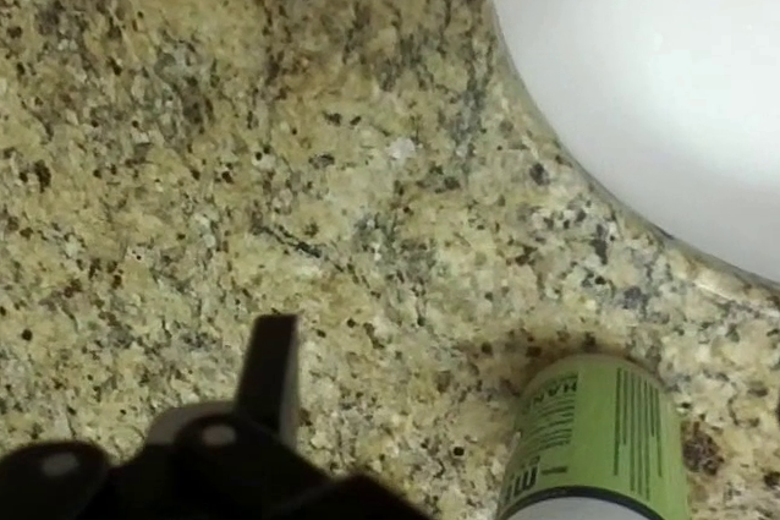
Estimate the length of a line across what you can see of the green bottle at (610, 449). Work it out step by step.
Actual size ≈ 6.3 cm
Endpoints: (512, 452), (681, 447)
Size in pixels = √((681 - 512)² + (452 - 447)²) = 169 px
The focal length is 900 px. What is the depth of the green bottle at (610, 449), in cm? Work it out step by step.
Distance = focal length × actual size / size in pixels = 900 × 6.3 / 169 = 33.6 cm
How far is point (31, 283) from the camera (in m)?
0.450
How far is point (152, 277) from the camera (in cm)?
42.9
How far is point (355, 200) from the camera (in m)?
0.385
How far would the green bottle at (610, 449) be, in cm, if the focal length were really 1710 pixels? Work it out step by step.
Distance = focal length × actual size / size in pixels = 1710 × 6.3 / 169 = 63.7 cm
